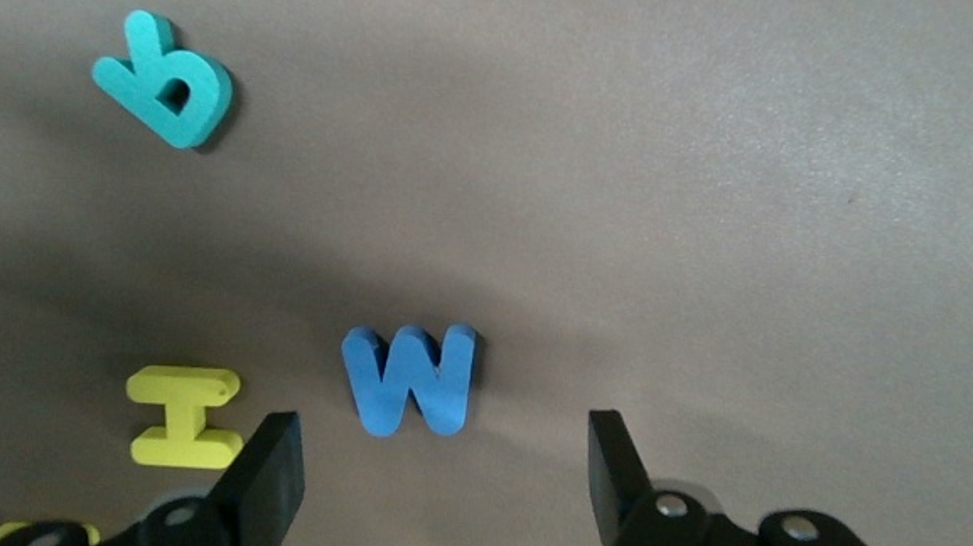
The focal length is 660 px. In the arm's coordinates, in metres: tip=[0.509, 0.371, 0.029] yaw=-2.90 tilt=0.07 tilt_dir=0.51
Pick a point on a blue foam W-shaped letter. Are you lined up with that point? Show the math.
Blue foam W-shaped letter: pixel (385, 378)
Spot straight below the gripper: (456, 389)
Error right in the image ≈ -0.020 m
Error up in the image ≈ 0.003 m
Image right, in the arm's axes = (cos(yaw), sin(yaw)) = (cos(-2.90), sin(-2.90)) = (-0.971, -0.239)
Image up, in the arm's axes = (-sin(yaw), cos(yaw)) = (0.239, -0.971)
Move = error right × image right + error up × image up = -0.020 × (-0.971, -0.239) + 0.003 × (0.239, -0.971) = (0.020, 0.002) m
Goal = tip + move = (0.509, 0.371) + (0.020, 0.002) = (0.529, 0.373) m
Distance to move = √(0.020² + 0.002²) = 0.02010 m
Lined up (within 0.02 m)? 0.02010 ≥ 0.02, so no
